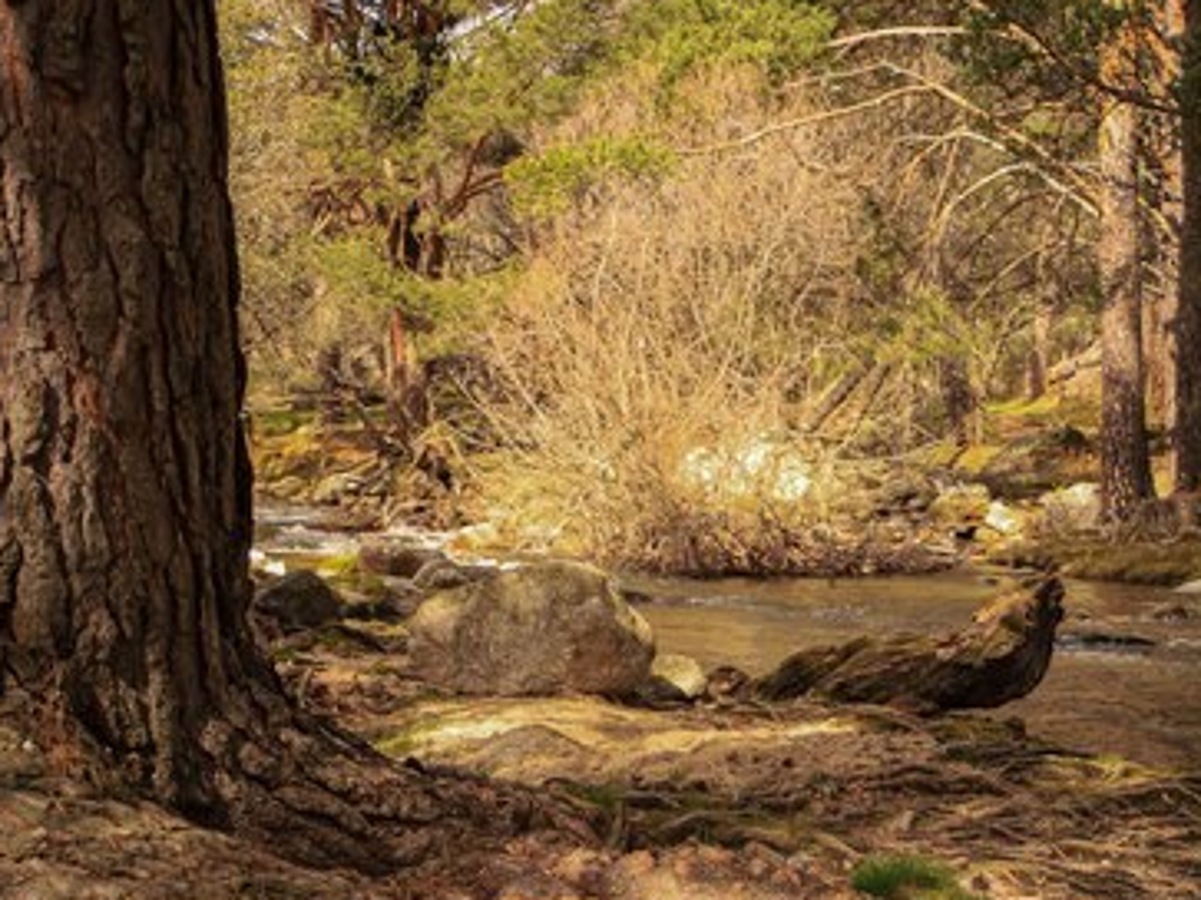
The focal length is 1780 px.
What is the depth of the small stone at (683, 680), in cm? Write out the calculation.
Edge pixels: (650, 676), (710, 676)
Actual size: about 28.5 cm
Apparent size = 710 - 650 = 60 px
Distance = focal length * actual size / apparent size = 1780 * 28.5 / 60 = 845.5 cm
